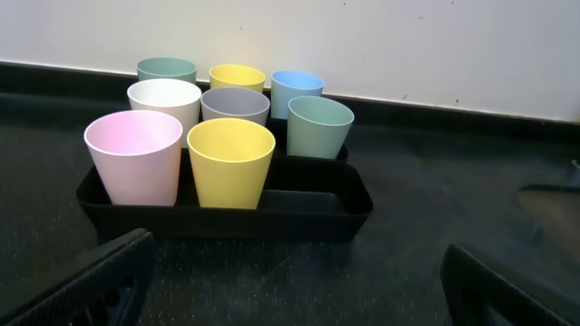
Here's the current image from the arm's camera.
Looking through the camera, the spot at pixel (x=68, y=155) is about 35.9 centimetres away.
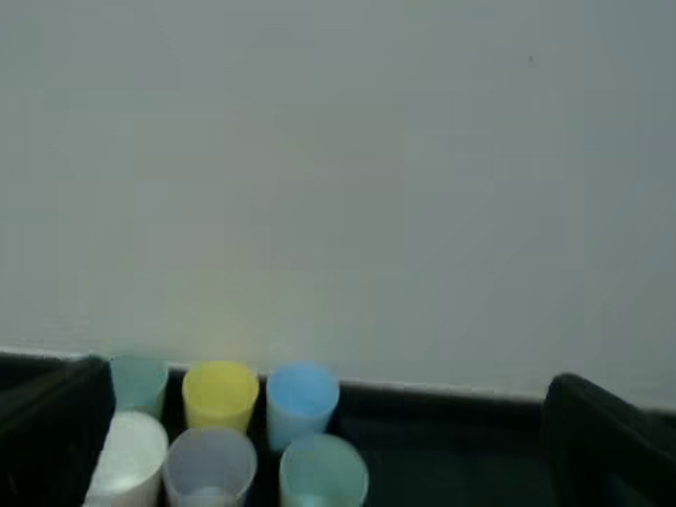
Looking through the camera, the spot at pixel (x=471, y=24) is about 39.4 centimetres away.
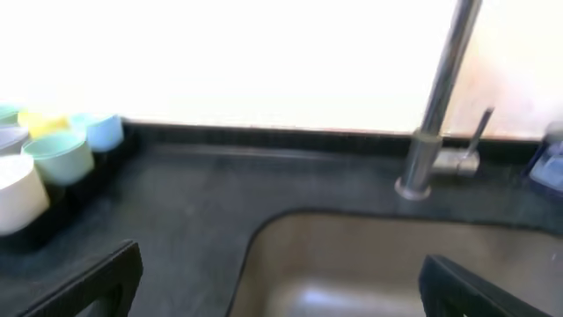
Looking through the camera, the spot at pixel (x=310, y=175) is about 44.3 centimetres away.
